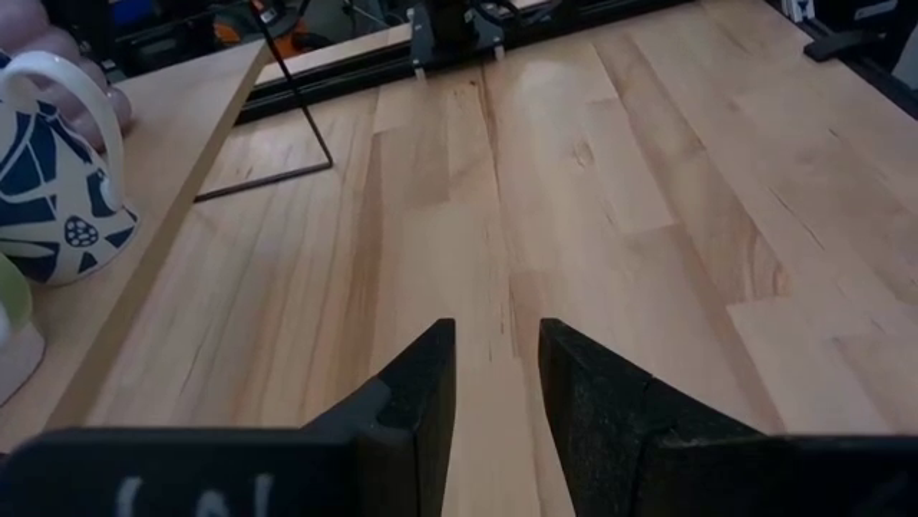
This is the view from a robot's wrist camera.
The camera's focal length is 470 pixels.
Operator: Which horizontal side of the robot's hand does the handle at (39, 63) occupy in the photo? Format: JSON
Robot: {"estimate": "left"}
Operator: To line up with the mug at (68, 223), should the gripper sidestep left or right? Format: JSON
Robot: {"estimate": "left"}
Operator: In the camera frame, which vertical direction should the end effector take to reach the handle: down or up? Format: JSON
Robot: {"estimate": "up"}
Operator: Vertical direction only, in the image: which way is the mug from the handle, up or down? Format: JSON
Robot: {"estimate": "down"}
